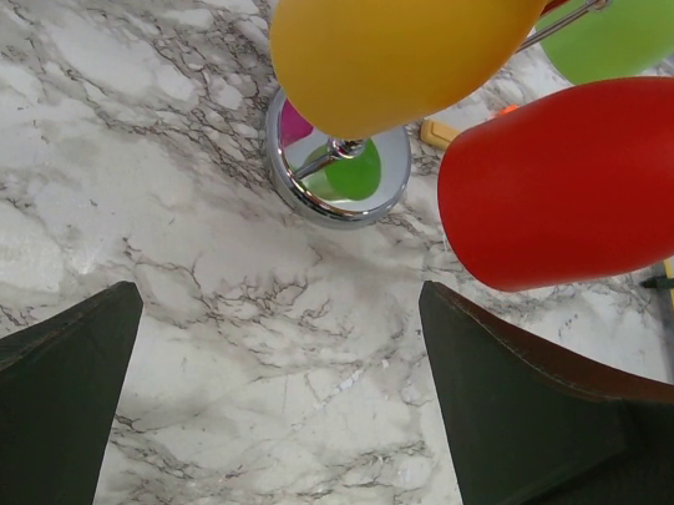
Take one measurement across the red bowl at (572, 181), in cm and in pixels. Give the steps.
Physical size ≈ 7.8 cm
Edges: (559, 93), (588, 280)
Size in pixels = √((588 - 559)² + (280 - 93)²) = 189 px
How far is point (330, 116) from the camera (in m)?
0.221
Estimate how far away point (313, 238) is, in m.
0.416
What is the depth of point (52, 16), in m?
0.354
